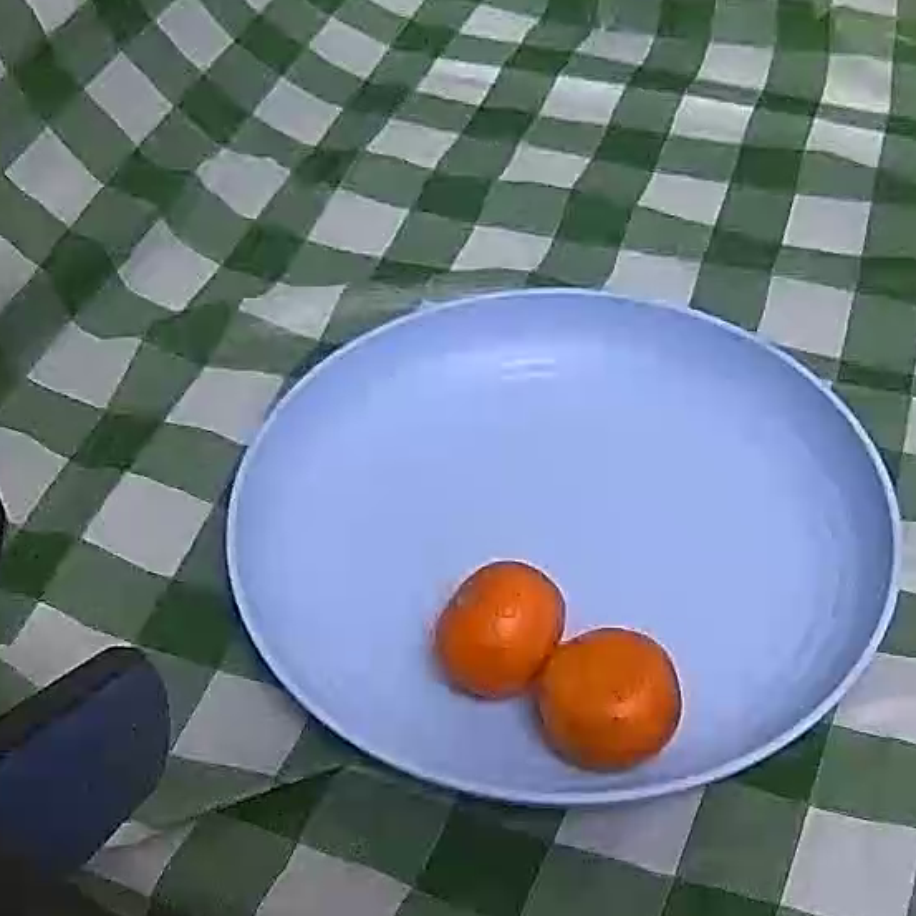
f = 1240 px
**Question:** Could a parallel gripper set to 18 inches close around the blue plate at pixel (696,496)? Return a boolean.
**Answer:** true

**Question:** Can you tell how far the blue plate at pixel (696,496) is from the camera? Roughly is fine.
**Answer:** 16 inches

